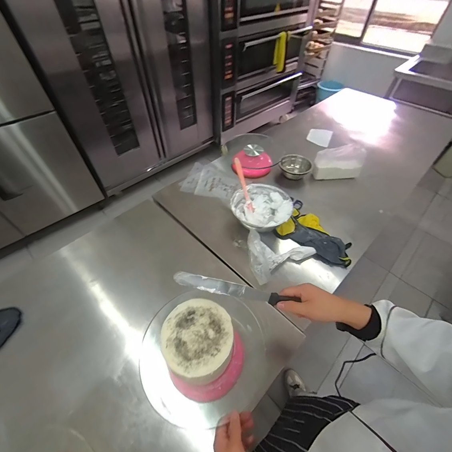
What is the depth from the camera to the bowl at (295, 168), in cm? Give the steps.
Edges: (278, 166), (312, 166)
Actual size parallel to the image plane ≈ 15.6 cm
Size in the image = 312 - 278 = 34 px
Focal length ≈ 230 px
Depth = focal length × actual size / size in the image = 230 × 15.6 / 34 = 105.5 cm
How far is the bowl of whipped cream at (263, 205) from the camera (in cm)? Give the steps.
Edges: (229, 207), (293, 207)
Actual size parallel to the image plane ≈ 24.0 cm
Size in the image = 293 - 229 = 64 px
Depth = focal length × actual size / size in the image = 230 × 24.0 / 64 = 86.2 cm
